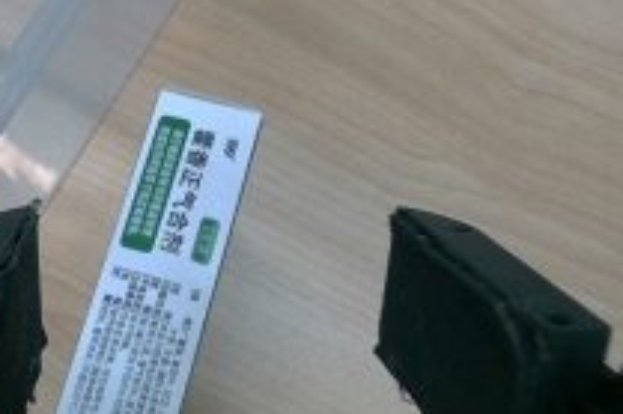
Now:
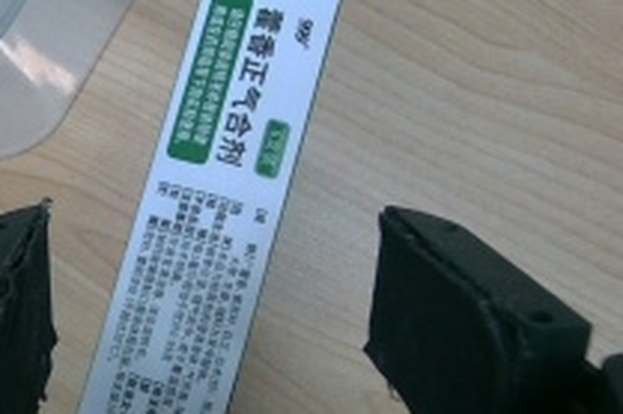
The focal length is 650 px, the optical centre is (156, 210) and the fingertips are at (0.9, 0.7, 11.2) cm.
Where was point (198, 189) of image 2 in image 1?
[144, 272]
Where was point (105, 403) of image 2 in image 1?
out of view
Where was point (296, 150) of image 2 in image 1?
[225, 242]
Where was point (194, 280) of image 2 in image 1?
[140, 347]
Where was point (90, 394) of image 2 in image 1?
out of view
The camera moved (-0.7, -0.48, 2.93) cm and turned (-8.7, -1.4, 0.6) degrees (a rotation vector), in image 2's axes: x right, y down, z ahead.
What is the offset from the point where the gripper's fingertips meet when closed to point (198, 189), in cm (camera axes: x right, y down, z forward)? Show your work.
Same point in image 1: (144, 272)
Lens distortion: small
Corrected for the turn = (144, 272) rotated by (8.7, 1.4, -0.6) degrees = (160, 173)
Parallax in x = 160 − 198 = -38 px
Pixels from centre = 160 − 156 = 4 px
Depth = (focal length × move right − pixels from centre × move ahead) ÷ parallax = (650 × (-0.7) − 4 × 2.93) ÷ (-38) = (-455 − 11.72) ÷ (-38) = -466.72 ÷ (-38) = 12.3 cm
Right of the camera = (x − centre x) × depth ÷ focal length = (198 − 156) × 12.3 ÷ 650 = 0.8 cm
Down from the camera = (y − centre y) × depth ÷ focal length = (189 − 210) × 12.3 ÷ 650 = -0.4 cm
Offset = (right, down, depth) − fingertips = (0.8, -0.4, 12.3) − (0.9, 0.7, 11.2) = (-0.1, -1.1, 1.1) cm
Between the fingers? maybe
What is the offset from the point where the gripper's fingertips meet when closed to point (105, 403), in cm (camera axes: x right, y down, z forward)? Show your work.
Same point in image 1: out of view, so can't triangulate
Estimated depth ≈ 12.3 cm
Right of the camera = (x − centre x) × depth ÷ focal length = (105 − 156) × 12.3 ÷ 650 = -1.0 cm
Down from the camera = (y − centre y) × depth ÷ focal length = (403 − 210) × 12.3 ÷ 650 = 3.7 cm
Offset = (right, down, depth) − fingertips = (-1.0, 3.7, 12.3) − (0.9, 0.7, 11.2) = (-1.9, 3.0, 1.1) cm
Between the fingers? no
